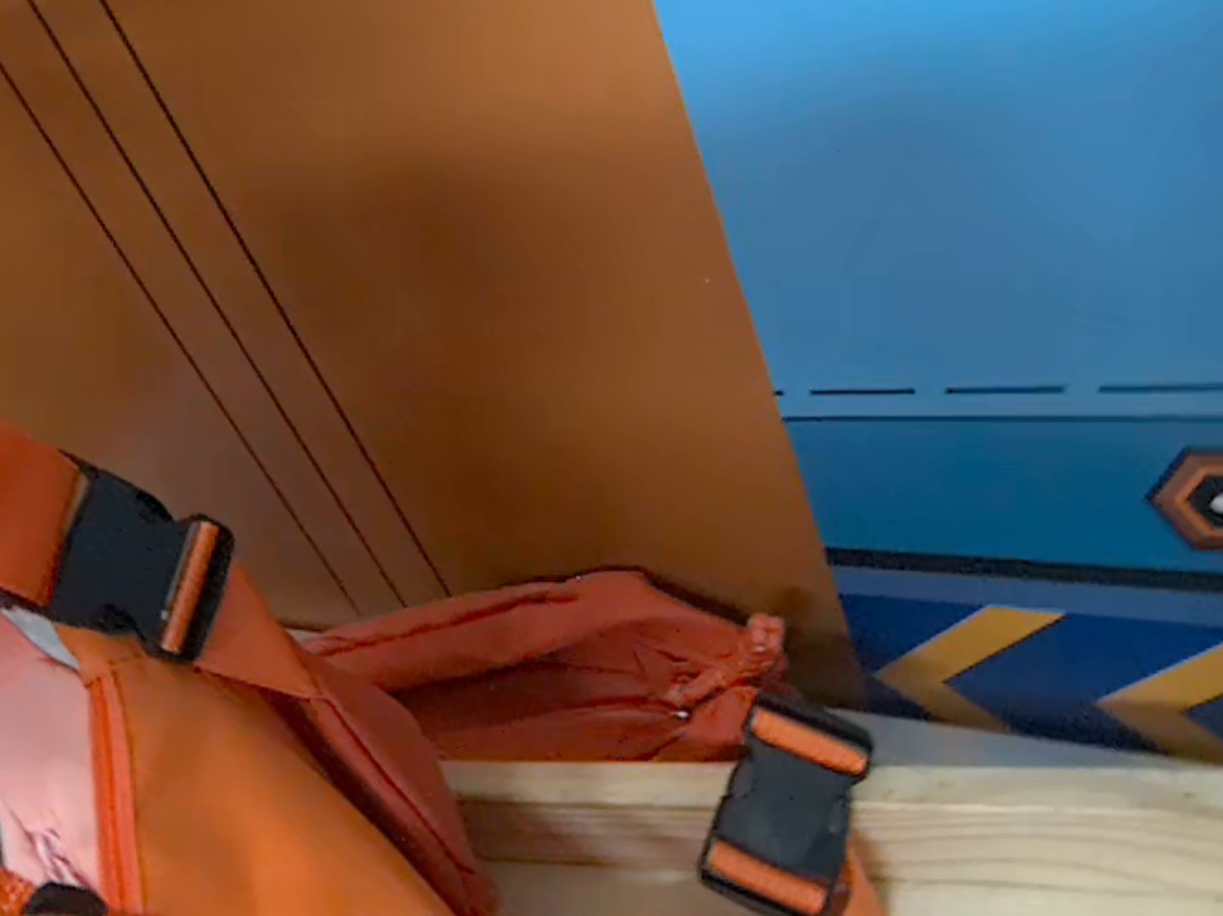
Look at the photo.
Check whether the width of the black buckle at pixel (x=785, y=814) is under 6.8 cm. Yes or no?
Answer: Yes
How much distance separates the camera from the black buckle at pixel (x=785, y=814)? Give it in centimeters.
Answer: 40.6 cm
